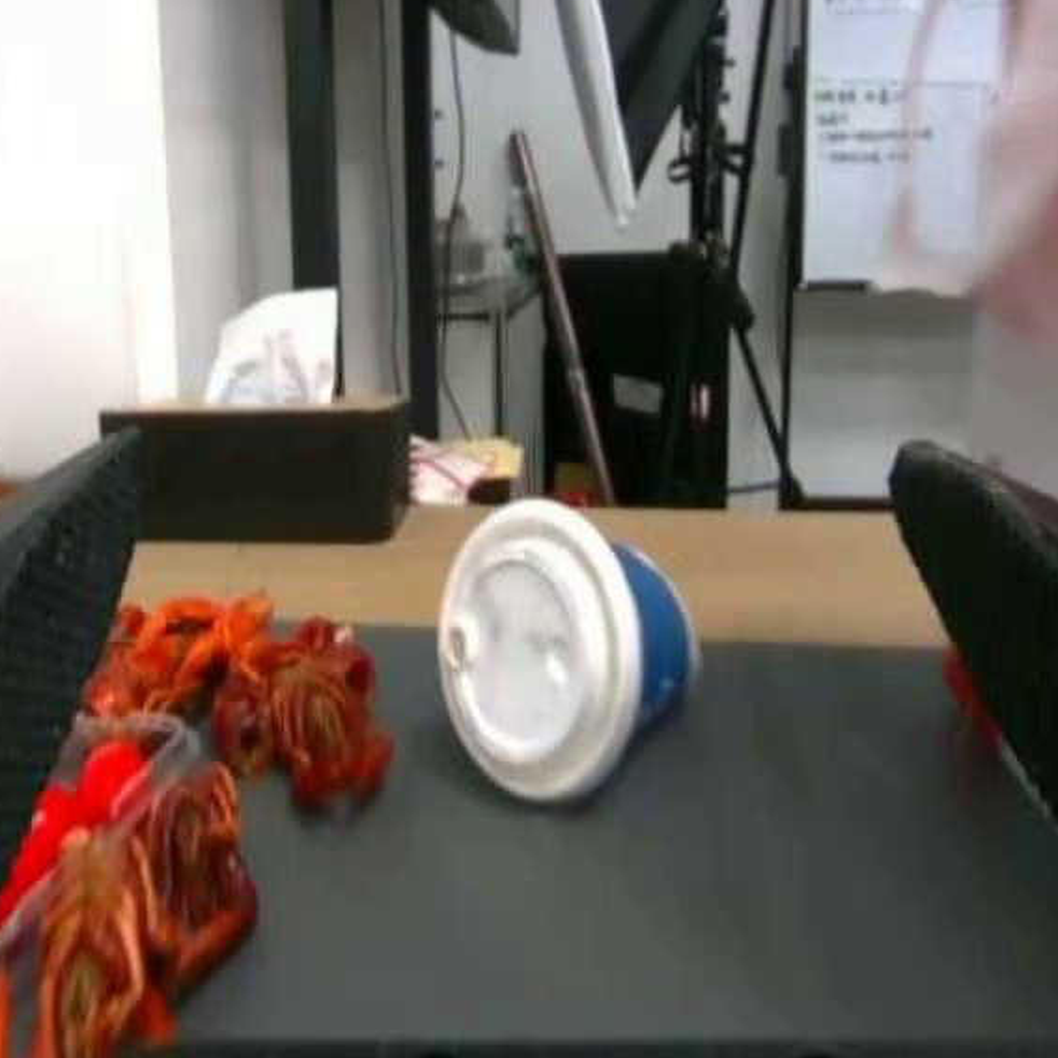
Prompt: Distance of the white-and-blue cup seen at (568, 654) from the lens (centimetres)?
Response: Roughly 34.6 centimetres.

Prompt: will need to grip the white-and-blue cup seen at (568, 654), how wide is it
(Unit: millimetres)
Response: 111 millimetres

